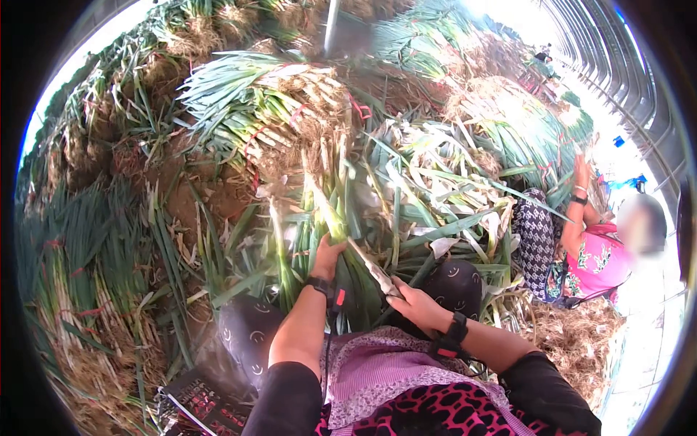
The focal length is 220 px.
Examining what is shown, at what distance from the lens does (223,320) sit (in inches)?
12.88

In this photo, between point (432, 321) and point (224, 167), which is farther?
point (224, 167)

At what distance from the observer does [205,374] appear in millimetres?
586

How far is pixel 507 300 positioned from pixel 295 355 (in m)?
1.122

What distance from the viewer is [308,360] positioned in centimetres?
30.4

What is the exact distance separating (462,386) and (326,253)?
1.296 feet

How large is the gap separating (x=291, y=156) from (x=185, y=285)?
0.650m

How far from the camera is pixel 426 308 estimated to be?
1.262 feet

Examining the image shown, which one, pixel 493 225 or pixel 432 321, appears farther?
pixel 493 225

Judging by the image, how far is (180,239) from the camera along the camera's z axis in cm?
71.0

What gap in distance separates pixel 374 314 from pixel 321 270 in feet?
0.571

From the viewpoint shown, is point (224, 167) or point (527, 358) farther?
point (224, 167)

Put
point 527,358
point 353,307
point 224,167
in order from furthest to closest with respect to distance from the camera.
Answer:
point 224,167
point 353,307
point 527,358

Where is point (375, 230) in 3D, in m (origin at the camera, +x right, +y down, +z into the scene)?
(0.057, -0.005, 0.671)

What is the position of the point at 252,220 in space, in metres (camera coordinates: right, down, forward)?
(-0.407, -0.043, 0.811)

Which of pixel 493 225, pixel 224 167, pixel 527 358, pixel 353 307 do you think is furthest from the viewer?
pixel 224 167

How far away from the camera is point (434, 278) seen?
484 mm

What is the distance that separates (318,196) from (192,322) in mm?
688

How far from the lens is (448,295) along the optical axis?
1.437 ft

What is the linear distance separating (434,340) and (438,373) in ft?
0.499

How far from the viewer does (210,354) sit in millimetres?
624

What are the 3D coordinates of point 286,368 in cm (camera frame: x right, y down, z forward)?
(-10.1, 19.7, 26.7)

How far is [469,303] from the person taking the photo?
0.423m
